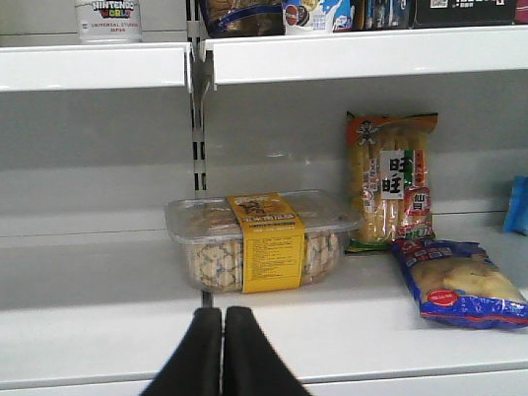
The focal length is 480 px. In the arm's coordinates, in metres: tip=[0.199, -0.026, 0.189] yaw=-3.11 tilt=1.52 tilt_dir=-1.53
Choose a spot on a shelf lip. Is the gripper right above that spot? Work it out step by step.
Shelf lip: at (355, 54)
Where the gripper would land: below the image
Gap right in the image ≈ 0.094 m
Gap up in the image ≈ 0.265 m
Image right, in the arm's axes = (cos(yaw), sin(yaw)) = (cos(-3.11), sin(-3.11)) = (-1.000, -0.032)
Image up, in the arm's axes = (-sin(yaw), cos(yaw)) = (0.032, -1.000)
Move = gap right * image right + gap up * image up = 0.094 * (-1.000, -0.032) + 0.265 * (0.032, -1.000) = (-0.086, -0.268) m
Target = tip + move = (0.199, -0.026) + (-0.086, -0.268) = (0.113, -0.294) m
Distance to move = sqrt((-0.086)^2 + (-0.268)^2) = 0.281 m
Lined up (within 0.02 m)? 0.281 >= 0.02, so no
